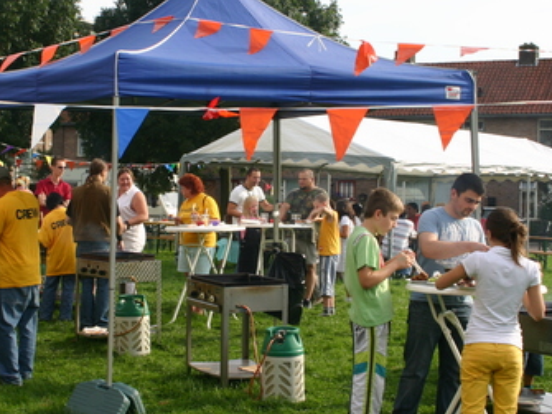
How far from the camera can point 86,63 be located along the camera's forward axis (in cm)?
658

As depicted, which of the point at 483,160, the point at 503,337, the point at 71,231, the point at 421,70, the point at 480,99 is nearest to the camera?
the point at 503,337

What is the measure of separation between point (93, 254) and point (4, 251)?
1759 mm

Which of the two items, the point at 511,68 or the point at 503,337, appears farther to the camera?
the point at 511,68

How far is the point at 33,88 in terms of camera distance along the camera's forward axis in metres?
7.10

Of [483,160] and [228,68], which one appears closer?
[228,68]

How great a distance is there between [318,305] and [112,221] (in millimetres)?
5718

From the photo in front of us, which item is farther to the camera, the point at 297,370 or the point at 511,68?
the point at 511,68

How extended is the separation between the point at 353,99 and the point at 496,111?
33.4 meters

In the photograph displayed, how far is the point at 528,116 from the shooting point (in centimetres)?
3944

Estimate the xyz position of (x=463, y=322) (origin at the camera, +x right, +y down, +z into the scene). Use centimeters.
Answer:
(114, 70, 541)

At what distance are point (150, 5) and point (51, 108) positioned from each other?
23210mm

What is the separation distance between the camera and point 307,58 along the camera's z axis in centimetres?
710

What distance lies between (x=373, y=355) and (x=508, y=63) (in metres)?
39.7

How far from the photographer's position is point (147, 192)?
95.0ft

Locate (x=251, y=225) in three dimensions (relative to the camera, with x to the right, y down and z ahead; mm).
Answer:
(-322, 232, 11361)

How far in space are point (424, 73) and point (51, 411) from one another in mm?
3858

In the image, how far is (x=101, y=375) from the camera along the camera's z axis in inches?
277

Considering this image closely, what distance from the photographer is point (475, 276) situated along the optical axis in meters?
4.49

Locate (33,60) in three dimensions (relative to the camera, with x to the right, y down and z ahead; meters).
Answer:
(-7.77, -4.70, 27.65)

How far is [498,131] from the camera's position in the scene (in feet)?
130

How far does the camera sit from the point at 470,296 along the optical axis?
16.3ft

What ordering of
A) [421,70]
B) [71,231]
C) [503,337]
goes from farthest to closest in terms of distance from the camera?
[71,231], [421,70], [503,337]
